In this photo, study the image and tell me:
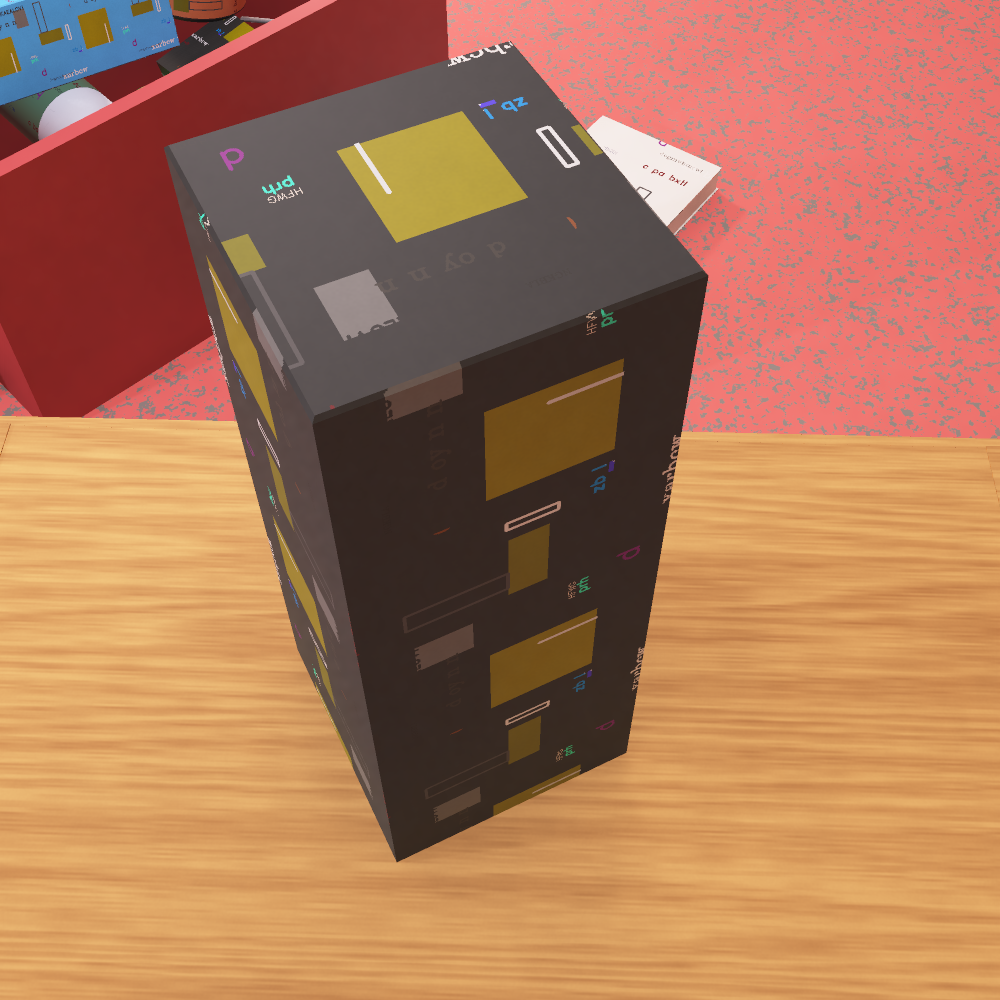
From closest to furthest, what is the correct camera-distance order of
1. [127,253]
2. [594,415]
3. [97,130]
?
[594,415] → [97,130] → [127,253]

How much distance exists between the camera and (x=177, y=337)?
98.2 centimetres

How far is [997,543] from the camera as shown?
0.403 m

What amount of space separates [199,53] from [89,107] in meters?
0.112

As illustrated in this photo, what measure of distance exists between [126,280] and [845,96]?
26.41 inches

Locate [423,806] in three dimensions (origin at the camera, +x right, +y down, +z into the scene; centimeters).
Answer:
(-1.9, 7.6, 32.3)

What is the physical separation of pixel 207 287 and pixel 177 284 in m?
0.729

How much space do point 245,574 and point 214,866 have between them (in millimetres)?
92

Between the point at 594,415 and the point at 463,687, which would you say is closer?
the point at 594,415

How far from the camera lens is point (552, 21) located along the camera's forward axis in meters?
1.249

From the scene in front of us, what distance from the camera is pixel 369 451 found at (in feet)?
0.677

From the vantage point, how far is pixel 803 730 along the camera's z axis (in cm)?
36.6

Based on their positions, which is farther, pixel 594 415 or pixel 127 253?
pixel 127 253

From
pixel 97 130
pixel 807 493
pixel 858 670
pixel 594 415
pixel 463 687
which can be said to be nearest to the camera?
pixel 594 415

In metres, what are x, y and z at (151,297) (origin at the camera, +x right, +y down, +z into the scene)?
(-0.252, -0.147, 0.938)

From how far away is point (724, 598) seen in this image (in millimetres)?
392

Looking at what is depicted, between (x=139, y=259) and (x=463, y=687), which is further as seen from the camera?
(x=139, y=259)

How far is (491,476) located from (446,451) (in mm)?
14

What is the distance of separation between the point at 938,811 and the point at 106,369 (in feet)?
2.446

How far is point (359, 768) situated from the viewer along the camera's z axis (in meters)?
0.340

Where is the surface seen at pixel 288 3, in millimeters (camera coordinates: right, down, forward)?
(-183, -429, 1118)

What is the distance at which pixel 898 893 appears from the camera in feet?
1.110

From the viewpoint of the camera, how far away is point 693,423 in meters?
0.954
